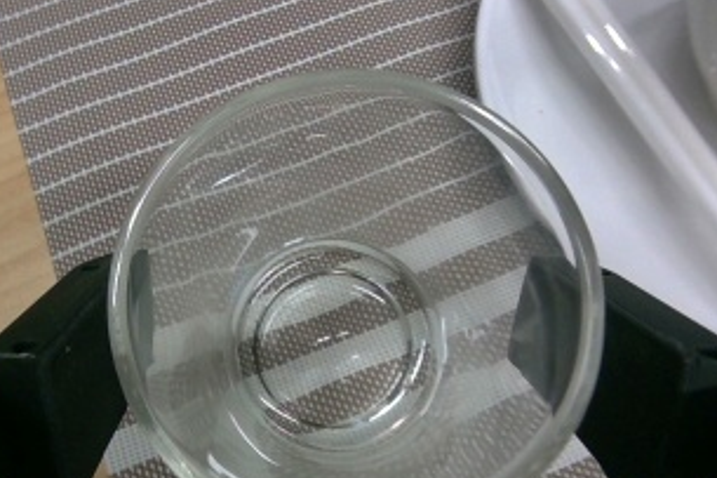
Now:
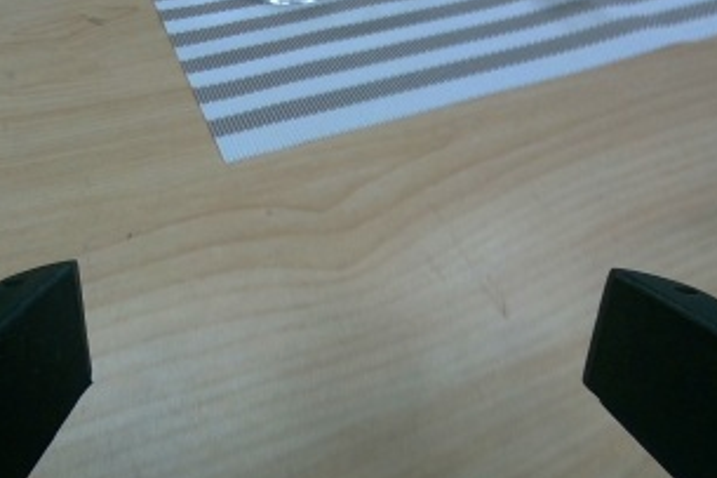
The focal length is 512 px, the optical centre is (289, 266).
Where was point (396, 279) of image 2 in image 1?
out of view
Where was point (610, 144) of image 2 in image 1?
out of view
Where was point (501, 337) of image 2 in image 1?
out of view
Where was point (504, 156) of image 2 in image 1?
out of view
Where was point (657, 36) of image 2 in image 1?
out of view
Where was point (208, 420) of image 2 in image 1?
out of view
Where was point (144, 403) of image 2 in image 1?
out of view
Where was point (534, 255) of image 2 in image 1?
out of view
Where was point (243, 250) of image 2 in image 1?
out of view
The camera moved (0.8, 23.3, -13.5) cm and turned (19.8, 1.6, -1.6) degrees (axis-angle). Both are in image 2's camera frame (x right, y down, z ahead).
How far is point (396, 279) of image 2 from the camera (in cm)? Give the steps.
Same point in image 1: out of view, so can't triangulate
Depth by eye ~ 16.3 cm
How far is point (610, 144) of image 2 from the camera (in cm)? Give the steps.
Same point in image 1: out of view, so can't triangulate
Depth by eye ~ 19.6 cm
